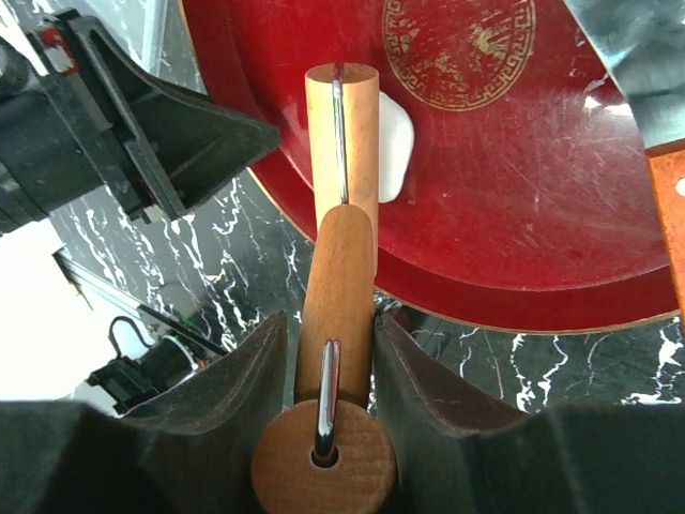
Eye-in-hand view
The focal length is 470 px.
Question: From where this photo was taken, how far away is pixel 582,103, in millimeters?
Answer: about 190 mm

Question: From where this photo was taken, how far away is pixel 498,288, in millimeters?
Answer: about 270 mm

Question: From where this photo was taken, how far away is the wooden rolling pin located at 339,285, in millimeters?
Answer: about 143 mm

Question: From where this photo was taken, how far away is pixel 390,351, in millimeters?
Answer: about 105 mm

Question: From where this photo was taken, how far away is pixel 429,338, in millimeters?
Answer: about 334 mm

